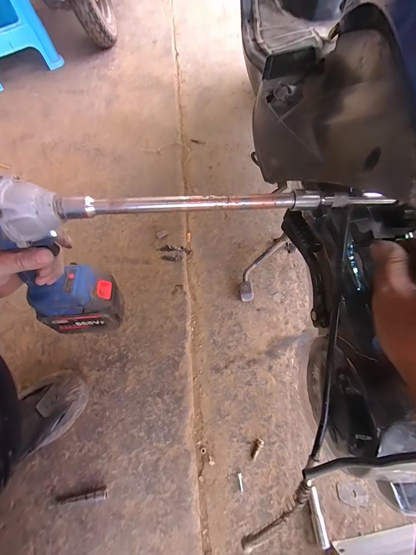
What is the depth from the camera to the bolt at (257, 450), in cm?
47.5
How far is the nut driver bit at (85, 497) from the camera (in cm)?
41.8
